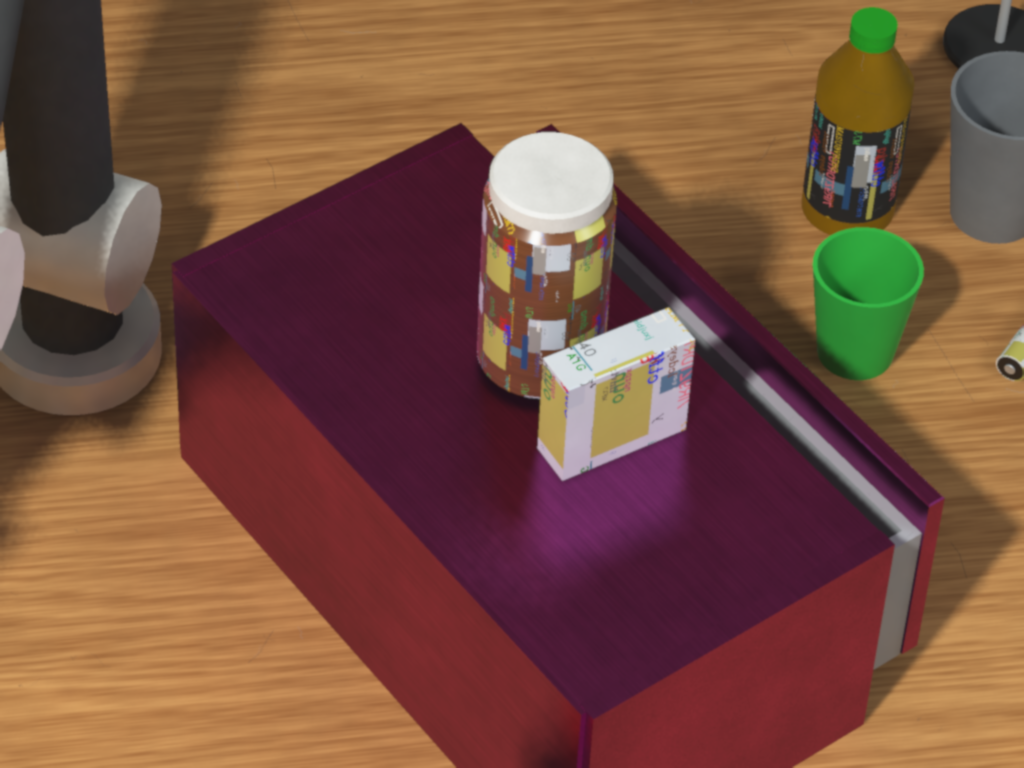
Quick one: depth of the cup at (863, 299)? In cm, please.
Answer:
~243 cm
The spot at pixel (710, 748): less than 100 cm from camera? Return a boolean.
Answer:
false
Where along the depth axis is the jar at (543, 255), counting from the camera? In cm, please.
Answer:
~207 cm
How far does the box at (615, 393) lie from the point of view of this shot? In cm, please.
Answer:
~209 cm
Looking at this photo, what's the depth of the spot at pixel (289, 186)? In cm, please.
Answer:
~251 cm
